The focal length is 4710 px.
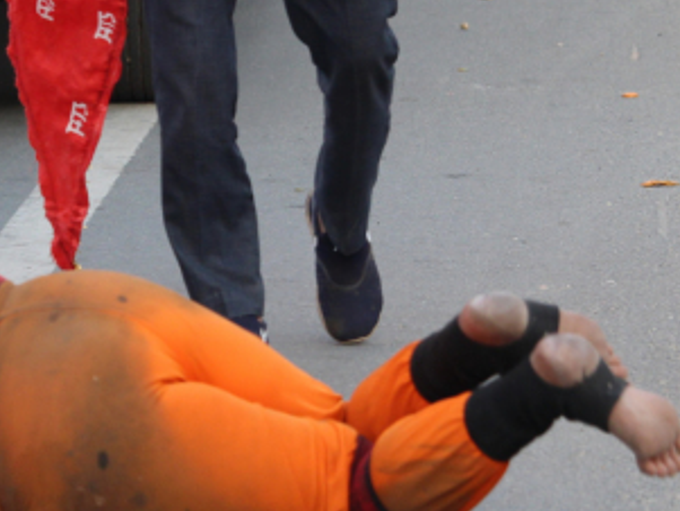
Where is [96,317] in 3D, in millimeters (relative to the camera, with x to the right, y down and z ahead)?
(-383, 97, 7389)

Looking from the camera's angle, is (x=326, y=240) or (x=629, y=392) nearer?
(x=629, y=392)

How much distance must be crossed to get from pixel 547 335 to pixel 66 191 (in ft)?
11.0

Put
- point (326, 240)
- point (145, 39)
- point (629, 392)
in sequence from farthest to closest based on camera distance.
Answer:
point (145, 39) > point (326, 240) > point (629, 392)

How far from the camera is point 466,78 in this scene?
15002 millimetres

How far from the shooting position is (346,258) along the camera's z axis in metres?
10.2

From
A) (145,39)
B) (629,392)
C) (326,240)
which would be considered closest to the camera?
(629,392)

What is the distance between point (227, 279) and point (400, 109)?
4.49 metres

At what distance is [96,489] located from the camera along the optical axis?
7338 millimetres

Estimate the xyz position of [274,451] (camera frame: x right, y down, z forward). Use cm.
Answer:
(-10, 30, 735)

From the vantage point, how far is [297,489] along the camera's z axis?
24.4 feet

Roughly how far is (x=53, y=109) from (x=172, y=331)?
3247 mm

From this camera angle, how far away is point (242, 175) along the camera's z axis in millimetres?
9895

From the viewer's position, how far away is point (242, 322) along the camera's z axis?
32.1 feet

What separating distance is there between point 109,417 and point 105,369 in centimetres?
8

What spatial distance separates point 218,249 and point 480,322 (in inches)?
95.9

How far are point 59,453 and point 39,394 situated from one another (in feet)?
0.32

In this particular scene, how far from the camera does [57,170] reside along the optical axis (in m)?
10.6

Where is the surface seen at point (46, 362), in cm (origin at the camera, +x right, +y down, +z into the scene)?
(-46, 17, 733)

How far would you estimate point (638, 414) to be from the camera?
713 centimetres

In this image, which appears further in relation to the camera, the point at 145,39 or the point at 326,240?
the point at 145,39

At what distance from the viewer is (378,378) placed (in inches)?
306

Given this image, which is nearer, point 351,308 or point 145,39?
point 351,308
